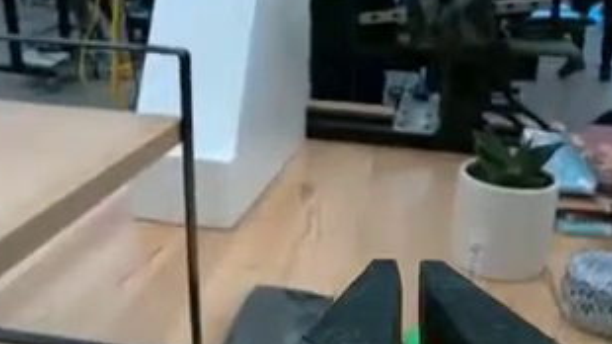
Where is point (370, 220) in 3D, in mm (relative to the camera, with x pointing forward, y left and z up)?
(553, -57, -42)

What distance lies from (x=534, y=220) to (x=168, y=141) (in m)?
0.28

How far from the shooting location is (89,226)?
1.727ft

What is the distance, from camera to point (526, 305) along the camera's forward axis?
0.43 m

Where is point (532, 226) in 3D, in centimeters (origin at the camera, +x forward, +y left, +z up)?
(45.1, -16.4, -3.9)

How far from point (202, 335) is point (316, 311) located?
0.234 feet

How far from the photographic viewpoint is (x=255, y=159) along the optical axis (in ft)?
1.91

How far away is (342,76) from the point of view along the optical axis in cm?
109.5

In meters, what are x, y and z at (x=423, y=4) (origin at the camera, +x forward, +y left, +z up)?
(0.539, -0.101, 0.142)

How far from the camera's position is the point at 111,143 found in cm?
27.7

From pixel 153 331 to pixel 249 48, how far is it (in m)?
0.25

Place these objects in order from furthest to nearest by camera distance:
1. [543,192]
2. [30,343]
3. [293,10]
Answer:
[293,10]
[543,192]
[30,343]

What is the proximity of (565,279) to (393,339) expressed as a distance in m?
0.38

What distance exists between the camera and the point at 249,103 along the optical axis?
554 millimetres

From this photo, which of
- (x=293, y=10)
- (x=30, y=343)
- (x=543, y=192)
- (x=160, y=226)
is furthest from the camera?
(x=293, y=10)

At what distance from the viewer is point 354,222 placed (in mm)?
548

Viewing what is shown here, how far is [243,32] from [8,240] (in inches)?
14.38

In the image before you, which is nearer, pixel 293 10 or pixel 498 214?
pixel 498 214

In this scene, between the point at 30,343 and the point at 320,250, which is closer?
the point at 30,343

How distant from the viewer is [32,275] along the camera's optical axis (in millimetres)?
451

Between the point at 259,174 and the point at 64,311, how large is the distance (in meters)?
0.23

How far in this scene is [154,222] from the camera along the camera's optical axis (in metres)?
0.54

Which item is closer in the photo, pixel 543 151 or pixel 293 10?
pixel 543 151
